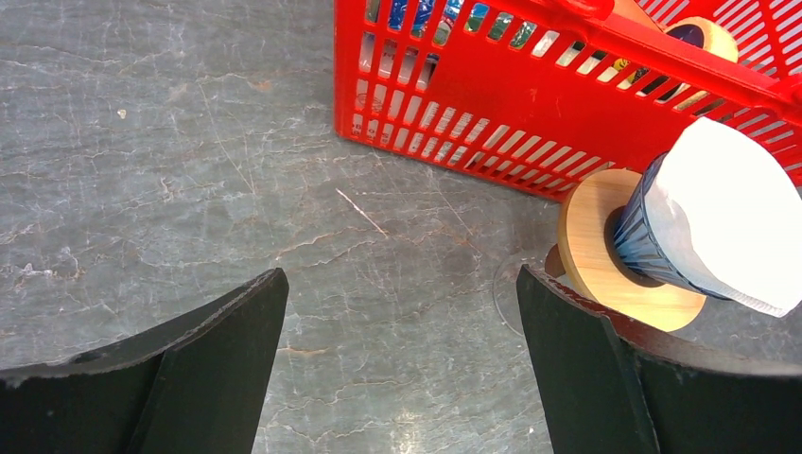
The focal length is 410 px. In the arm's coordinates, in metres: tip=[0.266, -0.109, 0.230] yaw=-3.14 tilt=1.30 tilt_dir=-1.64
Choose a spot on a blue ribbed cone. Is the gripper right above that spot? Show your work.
Blue ribbed cone: at (638, 235)
Where the gripper would land: (332, 350)
Offset right in the picture ≈ 0.156 m
Offset up in the picture ≈ 0.050 m
Picture right, in the arm's axes = (cos(yaw), sin(yaw)) = (cos(-3.14), sin(-3.14)) = (-1.000, -0.002)
Picture up, in the arm's axes = (-sin(yaw), cos(yaw)) = (0.002, -1.000)
Move = offset right × picture right + offset up × picture up = 0.156 × (-1.000, -0.002) + 0.050 × (0.002, -1.000) = (-0.156, -0.050) m
New position = tip + move = (0.266, -0.109) + (-0.156, -0.050) = (0.110, -0.159) m
Length of the move = √((-0.156)² + (-0.050)²) = 0.164 m
Lined up (within 0.02 m)? 0.164 ≥ 0.02, so no
